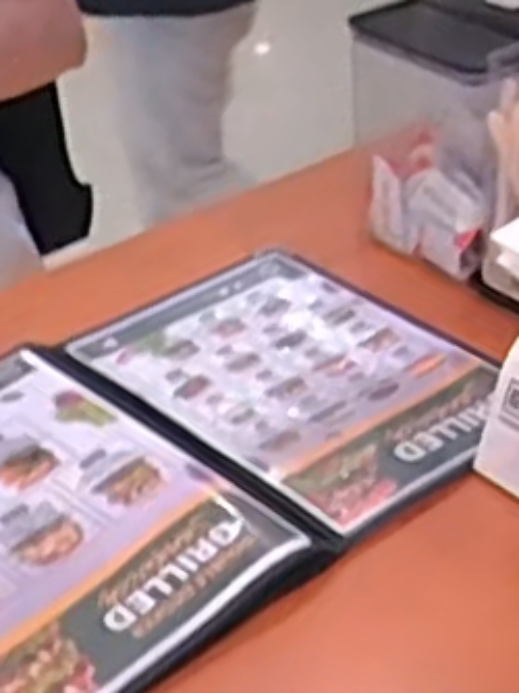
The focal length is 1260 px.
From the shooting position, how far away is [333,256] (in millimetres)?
1109

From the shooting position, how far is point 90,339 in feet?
3.19

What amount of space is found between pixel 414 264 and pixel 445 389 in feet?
0.62

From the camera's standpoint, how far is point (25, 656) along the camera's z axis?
2.250 feet

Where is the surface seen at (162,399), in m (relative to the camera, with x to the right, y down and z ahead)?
(-0.068, 0.039, 0.906)

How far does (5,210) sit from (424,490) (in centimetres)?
75.3

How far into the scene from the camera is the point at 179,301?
1.02 meters

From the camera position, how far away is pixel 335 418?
0.88 m

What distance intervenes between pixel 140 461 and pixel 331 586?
0.554 feet

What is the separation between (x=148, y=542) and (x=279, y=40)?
1.92m

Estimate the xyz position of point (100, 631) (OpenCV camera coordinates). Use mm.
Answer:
(-89, 160, 701)

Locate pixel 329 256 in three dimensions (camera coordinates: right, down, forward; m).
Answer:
(0.061, -0.077, 1.111)

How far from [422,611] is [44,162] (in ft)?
2.86

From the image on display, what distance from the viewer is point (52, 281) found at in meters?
1.10

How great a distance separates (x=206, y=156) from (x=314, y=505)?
6.629 feet

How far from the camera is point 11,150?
4.541 ft

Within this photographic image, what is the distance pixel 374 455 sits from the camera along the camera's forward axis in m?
0.83

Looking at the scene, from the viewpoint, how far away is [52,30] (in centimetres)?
123.6
